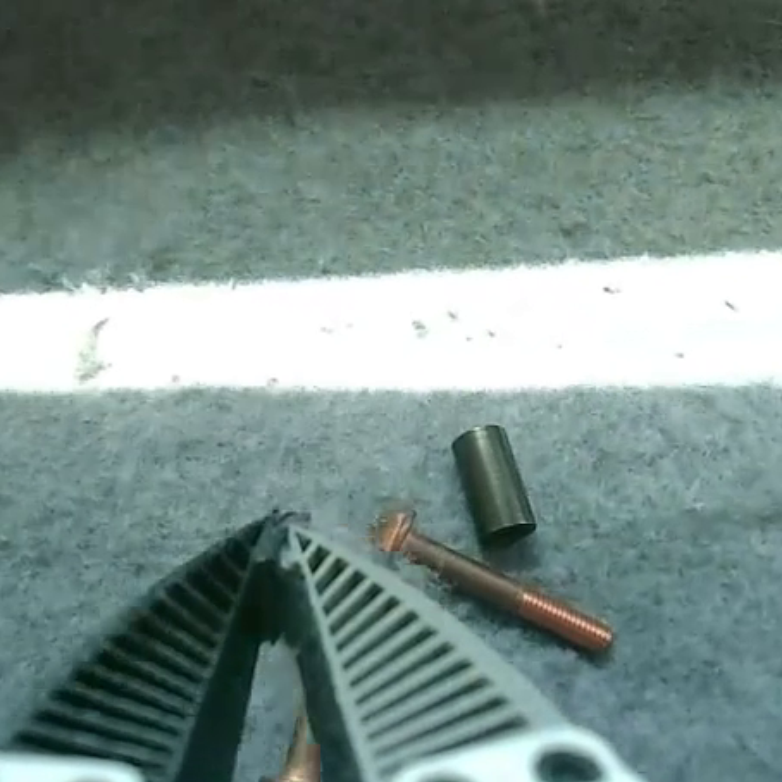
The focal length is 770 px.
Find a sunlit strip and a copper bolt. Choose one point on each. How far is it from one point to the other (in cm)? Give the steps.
Sunlit strip: at (765, 317), depth ≈ 27.9 cm
Copper bolt: at (391, 533), depth ≈ 23.1 cm
Difference in the image plane ≈ 15.5 cm
Depth difference = 27.9 − 23.1 = 4.8 cm
Distance = √(difference in the image plane² + depth difference²) = √(15.5² + 4.8²) = 16.2 cm
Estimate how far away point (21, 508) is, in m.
0.252
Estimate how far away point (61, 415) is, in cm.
26.8
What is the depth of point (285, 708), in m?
0.220
